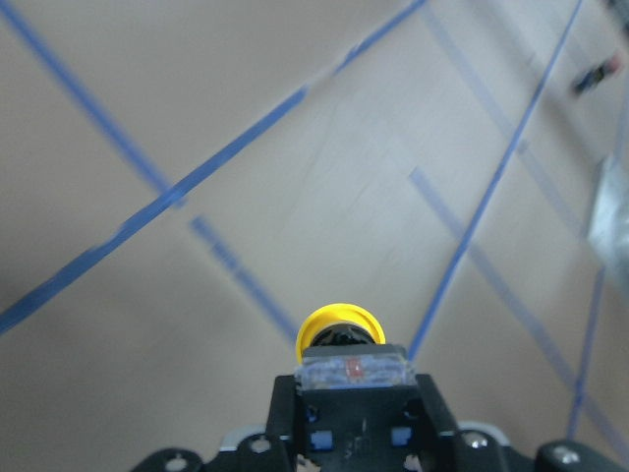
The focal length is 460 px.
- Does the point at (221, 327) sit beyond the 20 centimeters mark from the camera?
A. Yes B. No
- A.
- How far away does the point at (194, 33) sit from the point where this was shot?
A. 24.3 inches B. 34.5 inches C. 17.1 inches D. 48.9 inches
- C.
